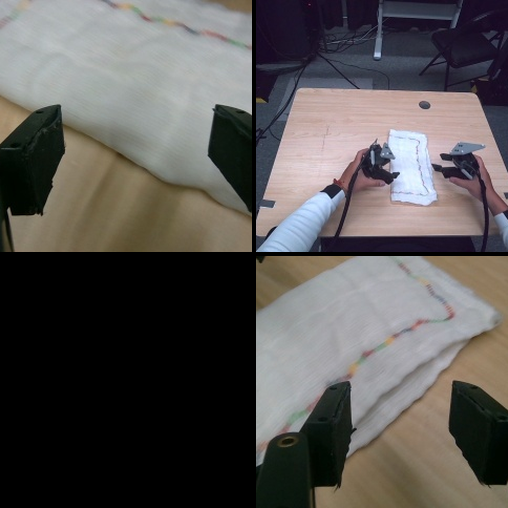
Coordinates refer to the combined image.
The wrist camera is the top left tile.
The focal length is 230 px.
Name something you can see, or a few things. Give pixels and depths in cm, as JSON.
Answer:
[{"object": "cloth", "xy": [151, 89], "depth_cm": 16.0}]

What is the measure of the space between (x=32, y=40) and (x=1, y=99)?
5.7 centimetres

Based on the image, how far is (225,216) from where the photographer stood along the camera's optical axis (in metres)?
0.126

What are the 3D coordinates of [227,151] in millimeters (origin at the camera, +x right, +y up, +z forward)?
(37, -9, 83)

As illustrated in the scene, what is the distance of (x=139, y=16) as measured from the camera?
0.191 meters

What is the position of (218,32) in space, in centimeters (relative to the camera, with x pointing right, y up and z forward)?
(7.3, 7.4, 18.1)

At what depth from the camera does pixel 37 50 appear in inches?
7.00

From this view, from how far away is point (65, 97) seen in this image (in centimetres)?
15.7

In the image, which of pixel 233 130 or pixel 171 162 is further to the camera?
pixel 171 162

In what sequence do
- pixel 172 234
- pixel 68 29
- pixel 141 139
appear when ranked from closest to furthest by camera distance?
pixel 172 234 → pixel 141 139 → pixel 68 29

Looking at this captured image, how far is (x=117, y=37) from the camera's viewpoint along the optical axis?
18.1 centimetres

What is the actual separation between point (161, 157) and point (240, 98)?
0.071m

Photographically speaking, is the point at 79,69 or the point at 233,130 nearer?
the point at 233,130

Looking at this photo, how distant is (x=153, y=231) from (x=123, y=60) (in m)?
0.118

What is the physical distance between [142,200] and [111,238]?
1.02 inches

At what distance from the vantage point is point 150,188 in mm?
133

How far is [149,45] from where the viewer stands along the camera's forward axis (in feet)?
0.580

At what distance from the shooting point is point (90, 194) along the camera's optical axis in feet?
0.432
